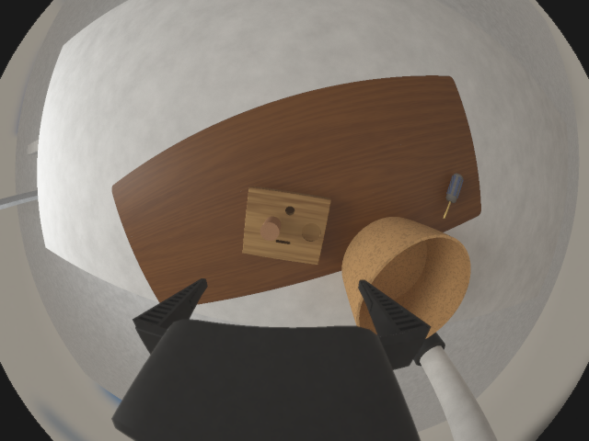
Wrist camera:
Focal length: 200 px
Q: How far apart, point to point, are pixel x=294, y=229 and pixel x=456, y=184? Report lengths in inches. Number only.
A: 10.7
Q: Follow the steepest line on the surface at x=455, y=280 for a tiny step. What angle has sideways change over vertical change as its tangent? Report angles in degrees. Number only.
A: 2
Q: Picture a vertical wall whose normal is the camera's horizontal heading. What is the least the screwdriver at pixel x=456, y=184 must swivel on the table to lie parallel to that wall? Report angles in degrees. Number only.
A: 70
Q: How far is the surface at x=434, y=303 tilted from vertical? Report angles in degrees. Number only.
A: 2
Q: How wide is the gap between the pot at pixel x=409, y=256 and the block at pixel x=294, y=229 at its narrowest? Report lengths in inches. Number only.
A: 1.6
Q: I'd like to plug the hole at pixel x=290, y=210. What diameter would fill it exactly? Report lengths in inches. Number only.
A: 0.5
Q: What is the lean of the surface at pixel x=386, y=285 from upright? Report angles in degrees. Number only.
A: 90
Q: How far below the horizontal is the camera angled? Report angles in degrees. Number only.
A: 76
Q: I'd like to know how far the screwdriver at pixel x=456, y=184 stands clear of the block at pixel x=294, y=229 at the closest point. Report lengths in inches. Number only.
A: 7.9
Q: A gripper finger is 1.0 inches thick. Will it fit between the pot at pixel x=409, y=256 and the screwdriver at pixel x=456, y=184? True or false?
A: True.
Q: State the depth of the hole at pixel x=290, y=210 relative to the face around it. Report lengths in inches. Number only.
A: 0.5
